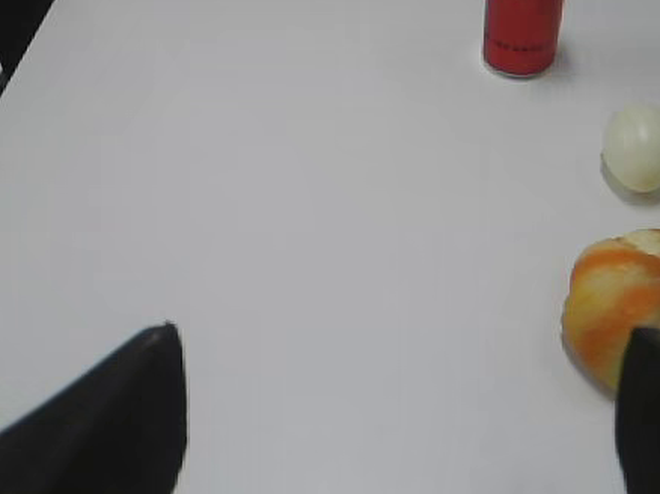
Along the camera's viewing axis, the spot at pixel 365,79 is 56cm out.
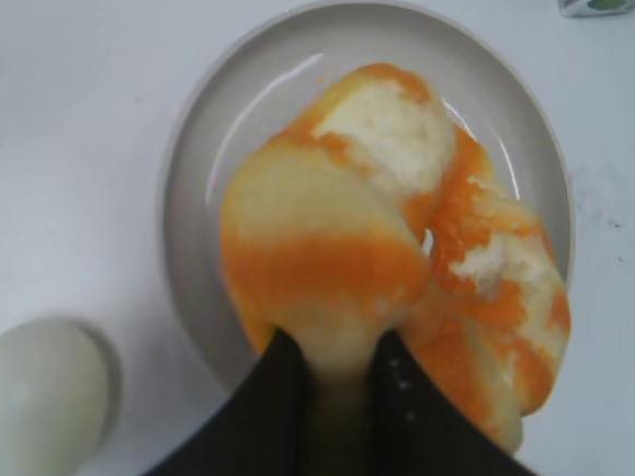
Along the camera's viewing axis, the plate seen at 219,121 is 25cm out.
